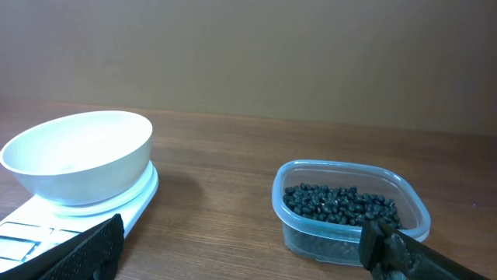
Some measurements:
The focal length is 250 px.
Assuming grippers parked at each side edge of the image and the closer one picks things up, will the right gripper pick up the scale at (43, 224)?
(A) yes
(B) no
B
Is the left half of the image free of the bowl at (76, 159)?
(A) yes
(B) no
B
